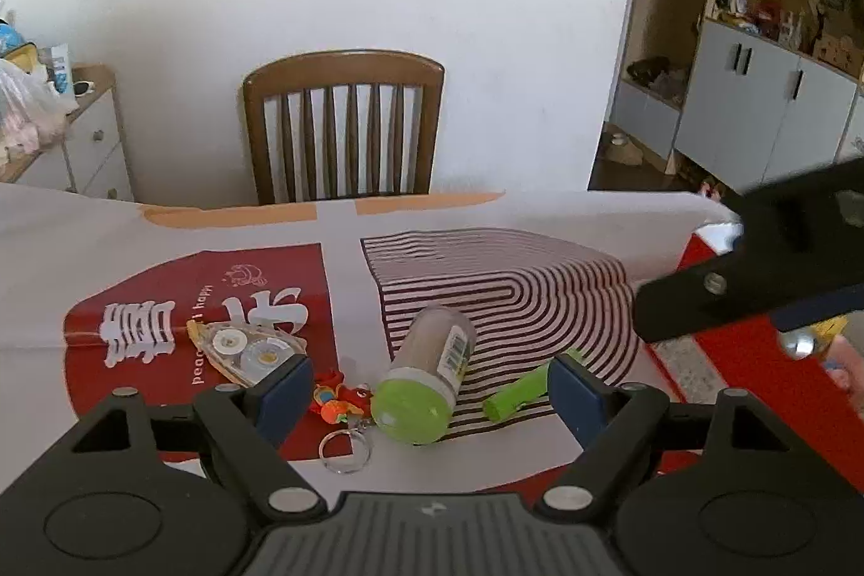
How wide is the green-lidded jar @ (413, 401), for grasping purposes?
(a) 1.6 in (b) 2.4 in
a
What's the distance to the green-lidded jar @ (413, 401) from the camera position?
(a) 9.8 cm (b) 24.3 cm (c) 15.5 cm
b
